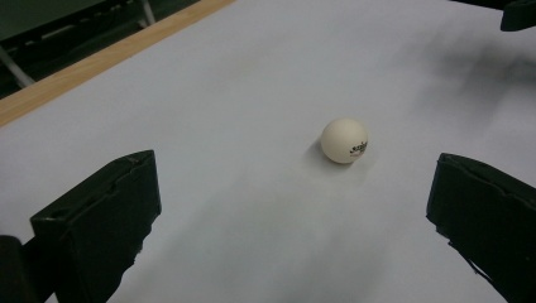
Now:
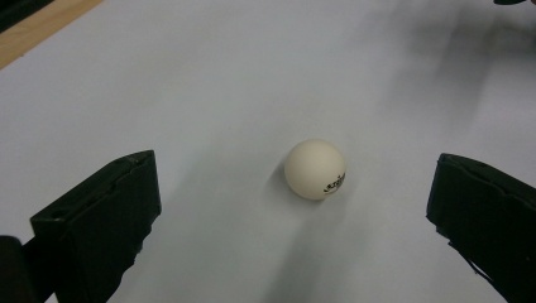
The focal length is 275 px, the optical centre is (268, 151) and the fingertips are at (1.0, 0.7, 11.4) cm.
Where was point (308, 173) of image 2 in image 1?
[338, 139]
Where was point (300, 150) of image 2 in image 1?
[332, 124]
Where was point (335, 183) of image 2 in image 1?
[359, 147]
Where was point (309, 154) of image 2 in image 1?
[338, 126]
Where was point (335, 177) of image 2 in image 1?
[359, 142]
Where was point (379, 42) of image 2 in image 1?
[412, 65]
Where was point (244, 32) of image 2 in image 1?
[297, 51]
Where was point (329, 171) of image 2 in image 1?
[354, 138]
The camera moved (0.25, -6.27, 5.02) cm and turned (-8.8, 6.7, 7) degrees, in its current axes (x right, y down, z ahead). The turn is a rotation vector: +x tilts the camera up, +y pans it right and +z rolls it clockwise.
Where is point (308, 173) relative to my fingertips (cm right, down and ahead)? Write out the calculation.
Same point in image 1: (338, 139)
Lens distortion: small
Corrected for the turn = (338, 139) rotated by (8.8, -6.7, -7) degrees = (301, 90)
Shift in y = 90 - 173 = -83 px
Pixels from centre = 90 - 151 = -61 px
Depth = (focal length × move down - pixels from centre × move ahead) / shift = (275 × (-6.27) - (-61) × 5.02) / (-83) = (-1724.25 - (-306.22)) / (-83) = -1418.03 / (-83) = 17.1 cm
Right of the camera = (x - centre x) × depth / focal length = (308 - 268) × 17.1 / 275 = 2.5 cm
Down from the camera = (y - centre y) × depth / focal length = (173 - 151) × 17.1 / 275 = 1.4 cm
Offset = (right, down, depth) - fingertips = (2.5, 1.4, 17.1) - (1.0, 0.7, 11.4) = (1.5, 0.7, 5.7) cm
Between the fingers? no
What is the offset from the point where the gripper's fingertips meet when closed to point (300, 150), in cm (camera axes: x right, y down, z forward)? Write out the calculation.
Same point in image 1: (332, 124)
Lens distortion: small
Corrected for the turn = (332, 124) rotated by (8.8, -6.7, -7) degrees = (294, 76)
Shift in y = 76 - 150 = -74 px
Pixels from centre = 76 - 151 = -75 px
Depth = (focal length × move down - pixels from centre × move ahead) / shift = (275 × (-6.27) - (-75) × 5.02) / (-74) = (-1724.25 - (-376.5)) / (-74) = -1347.75 / (-74) = 18.2 cm
Right of the camera = (x - centre x) × depth / focal length = (300 - 268) × 18.2 / 275 = 2.1 cm
Down from the camera = (y - centre y) × depth / focal length = (150 - 151) × 18.2 / 275 = -0.1 cm
Offset = (right, down, depth) - fingertips = (2.1, -0.1, 18.2) - (1.0, 0.7, 11.4) = (1.1, -0.8, 6.8) cm
Between the fingers? no
